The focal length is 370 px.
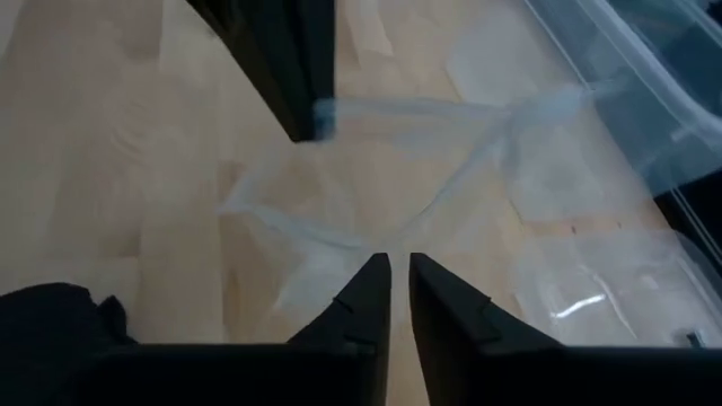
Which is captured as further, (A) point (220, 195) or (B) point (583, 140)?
(B) point (583, 140)

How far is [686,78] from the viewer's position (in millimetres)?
349

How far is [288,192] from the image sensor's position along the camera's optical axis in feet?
0.837

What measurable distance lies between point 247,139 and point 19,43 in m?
0.155

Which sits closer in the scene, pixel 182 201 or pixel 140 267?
pixel 140 267

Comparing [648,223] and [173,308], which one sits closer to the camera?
[173,308]

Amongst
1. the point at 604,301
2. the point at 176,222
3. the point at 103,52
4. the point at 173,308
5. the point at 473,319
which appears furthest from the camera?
the point at 604,301

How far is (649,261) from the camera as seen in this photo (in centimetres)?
35.9

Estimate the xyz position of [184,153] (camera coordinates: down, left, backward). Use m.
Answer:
(-0.034, 0.118, -0.241)

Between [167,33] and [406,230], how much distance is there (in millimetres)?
244

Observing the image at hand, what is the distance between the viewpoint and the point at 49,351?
13.8cm

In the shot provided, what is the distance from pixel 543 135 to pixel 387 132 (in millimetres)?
200

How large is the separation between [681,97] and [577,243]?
0.553ft

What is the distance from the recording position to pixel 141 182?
0.726ft

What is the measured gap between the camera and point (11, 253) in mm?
180

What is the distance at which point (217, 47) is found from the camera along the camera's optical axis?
0.299m

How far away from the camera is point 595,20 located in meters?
0.235

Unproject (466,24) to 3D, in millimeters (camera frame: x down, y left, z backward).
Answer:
(-237, -134, -477)

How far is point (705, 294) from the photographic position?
1.179 feet

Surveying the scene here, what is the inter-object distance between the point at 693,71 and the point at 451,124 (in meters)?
0.230

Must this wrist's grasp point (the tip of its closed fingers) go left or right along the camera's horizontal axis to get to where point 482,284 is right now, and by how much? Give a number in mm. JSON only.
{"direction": "right", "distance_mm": 78}

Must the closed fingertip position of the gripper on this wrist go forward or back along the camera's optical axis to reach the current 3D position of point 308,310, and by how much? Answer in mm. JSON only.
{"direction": "forward", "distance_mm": 109}

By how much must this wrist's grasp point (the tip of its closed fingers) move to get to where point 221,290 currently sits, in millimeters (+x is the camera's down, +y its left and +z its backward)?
(29, 91, -98)

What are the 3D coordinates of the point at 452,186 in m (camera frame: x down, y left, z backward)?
(-0.016, -0.077, -0.316)

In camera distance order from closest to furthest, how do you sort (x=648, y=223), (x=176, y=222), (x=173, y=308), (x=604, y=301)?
1. (x=173, y=308)
2. (x=176, y=222)
3. (x=604, y=301)
4. (x=648, y=223)

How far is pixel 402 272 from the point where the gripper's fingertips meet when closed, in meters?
0.150

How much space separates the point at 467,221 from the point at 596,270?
0.437ft
